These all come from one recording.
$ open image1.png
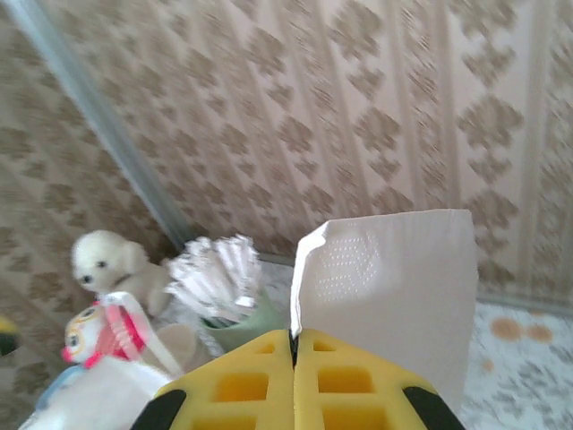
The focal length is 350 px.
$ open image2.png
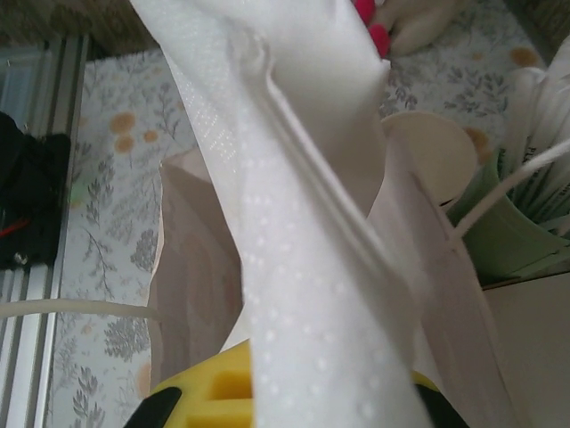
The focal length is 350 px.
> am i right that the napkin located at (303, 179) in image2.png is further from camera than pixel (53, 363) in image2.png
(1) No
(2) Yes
1
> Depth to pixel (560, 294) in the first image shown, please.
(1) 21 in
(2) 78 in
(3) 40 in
1
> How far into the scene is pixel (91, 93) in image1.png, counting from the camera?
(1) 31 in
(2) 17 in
1
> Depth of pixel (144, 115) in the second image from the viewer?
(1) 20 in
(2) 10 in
1
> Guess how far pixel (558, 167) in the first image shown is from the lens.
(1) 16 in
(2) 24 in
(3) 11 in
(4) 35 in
1
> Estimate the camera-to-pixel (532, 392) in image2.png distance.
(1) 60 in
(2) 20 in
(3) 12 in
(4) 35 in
3
